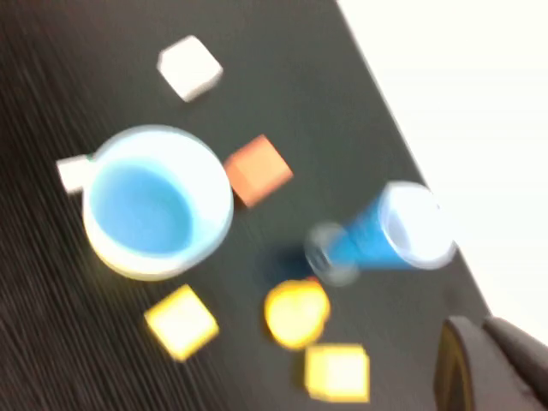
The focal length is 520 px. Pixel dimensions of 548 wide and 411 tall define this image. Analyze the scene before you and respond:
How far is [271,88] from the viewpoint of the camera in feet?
1.688

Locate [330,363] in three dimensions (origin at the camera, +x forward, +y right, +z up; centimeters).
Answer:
(46.7, 5.7, -13.7)

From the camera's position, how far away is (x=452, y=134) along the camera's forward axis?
1.899 feet

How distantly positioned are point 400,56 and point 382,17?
0.161 feet

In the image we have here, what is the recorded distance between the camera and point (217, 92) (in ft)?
1.612

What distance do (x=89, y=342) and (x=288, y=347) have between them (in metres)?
0.168

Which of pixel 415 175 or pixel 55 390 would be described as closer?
pixel 55 390

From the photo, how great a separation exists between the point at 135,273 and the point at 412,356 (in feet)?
0.905

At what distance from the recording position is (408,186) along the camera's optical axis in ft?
1.814

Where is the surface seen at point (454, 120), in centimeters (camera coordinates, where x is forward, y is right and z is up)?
(58.0, 20.8, 10.2)

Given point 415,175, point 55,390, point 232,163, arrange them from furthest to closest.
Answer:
point 415,175 → point 232,163 → point 55,390

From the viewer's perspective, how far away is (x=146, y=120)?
18.12 inches

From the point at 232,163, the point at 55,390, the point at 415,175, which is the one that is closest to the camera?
the point at 55,390

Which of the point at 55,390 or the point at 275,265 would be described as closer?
the point at 55,390

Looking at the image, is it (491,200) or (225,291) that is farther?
(491,200)

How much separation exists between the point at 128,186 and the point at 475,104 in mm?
392

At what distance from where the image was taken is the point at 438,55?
583 millimetres

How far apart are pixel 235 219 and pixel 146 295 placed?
0.101 m

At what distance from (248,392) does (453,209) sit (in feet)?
0.984

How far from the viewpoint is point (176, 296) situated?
43.3cm

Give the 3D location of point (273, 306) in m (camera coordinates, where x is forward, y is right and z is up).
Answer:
(0.458, 0.006, -0.085)

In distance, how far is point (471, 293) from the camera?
21.47 inches

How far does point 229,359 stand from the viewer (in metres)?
0.438
